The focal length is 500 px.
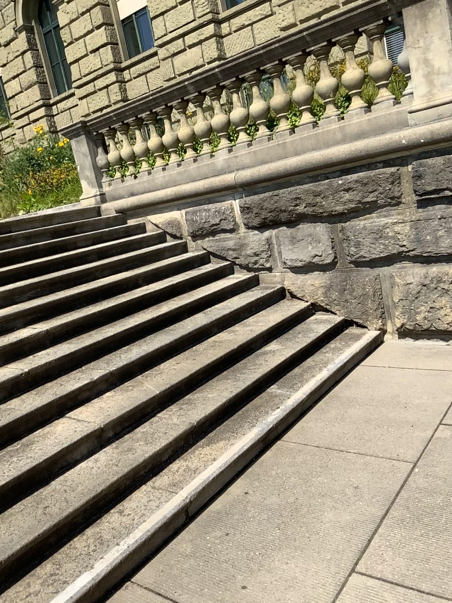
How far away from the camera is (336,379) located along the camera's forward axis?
396 cm

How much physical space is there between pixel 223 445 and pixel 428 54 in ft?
10.9

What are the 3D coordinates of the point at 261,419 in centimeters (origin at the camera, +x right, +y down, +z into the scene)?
(24, 81, 328)

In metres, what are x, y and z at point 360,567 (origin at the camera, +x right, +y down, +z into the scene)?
(0.54, 1.10, 2.02)

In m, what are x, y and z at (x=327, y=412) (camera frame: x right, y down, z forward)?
(0.70, 0.80, 3.44)

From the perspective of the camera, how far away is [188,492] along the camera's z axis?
2.58m

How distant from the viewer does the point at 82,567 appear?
86.5 inches

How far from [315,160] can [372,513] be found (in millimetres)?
3231

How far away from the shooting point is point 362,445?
116 inches

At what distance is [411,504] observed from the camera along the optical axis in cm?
234

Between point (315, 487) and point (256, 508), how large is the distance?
33 cm

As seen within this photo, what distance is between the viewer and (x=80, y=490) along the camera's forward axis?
2.52 meters

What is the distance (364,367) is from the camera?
409 cm

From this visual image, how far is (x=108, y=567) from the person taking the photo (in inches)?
84.6

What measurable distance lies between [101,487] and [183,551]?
53 centimetres

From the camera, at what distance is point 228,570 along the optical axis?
2.16 m
